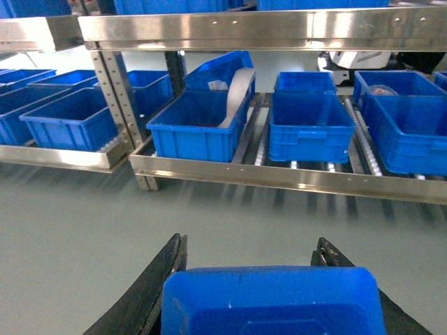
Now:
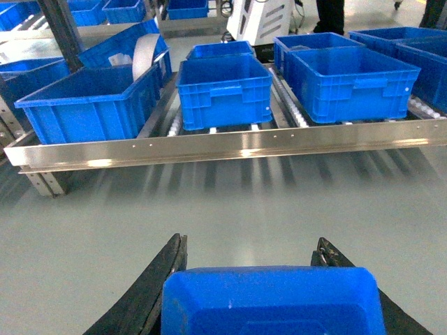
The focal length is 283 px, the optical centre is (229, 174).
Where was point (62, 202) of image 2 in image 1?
[155, 197]
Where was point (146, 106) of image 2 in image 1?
[238, 131]
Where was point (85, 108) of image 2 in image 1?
[197, 135]
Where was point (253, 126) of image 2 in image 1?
[330, 166]
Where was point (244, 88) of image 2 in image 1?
[328, 134]
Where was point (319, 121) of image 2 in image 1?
[392, 171]
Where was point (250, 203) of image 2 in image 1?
[313, 227]
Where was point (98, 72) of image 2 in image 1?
[199, 95]
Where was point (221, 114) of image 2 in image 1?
[304, 151]
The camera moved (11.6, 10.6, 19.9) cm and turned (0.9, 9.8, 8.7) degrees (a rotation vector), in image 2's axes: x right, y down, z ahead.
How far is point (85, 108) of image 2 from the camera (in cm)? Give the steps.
Same point in image 1: (197, 135)
Lens distortion: small
Corrected for the turn = (197, 135) rotated by (-0.9, -9.8, -8.7) degrees = (141, 147)
Shift in x = 141 - 85 = 56 px
Pixels from centre = 141 - 229 = -88 px
Depth = (focal length · move right - pixels from centre · move ahead) / shift = (283 · 11.6 - (-88) · 19.9) / 56 = (3282.8 - (-1751.2)) / 56 = 5034 / 56 = 89.9 cm
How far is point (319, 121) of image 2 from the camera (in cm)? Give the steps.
Same point in image 1: (392, 171)
Lens distortion: small
Corrected for the turn = (392, 171) rotated by (-0.9, -9.8, -8.7) degrees = (331, 156)
Shift in y = 156 - 121 = 35 px
Pixels from centre = 156 - 174 = -18 px
Depth = (focal length · move down - pixels from centre · move ahead) / shift = (283 · 10.6 - (-18) · 19.9) / 35 = (2999.8 - (-358.2)) / 35 = 3358 / 35 = 95.9 cm
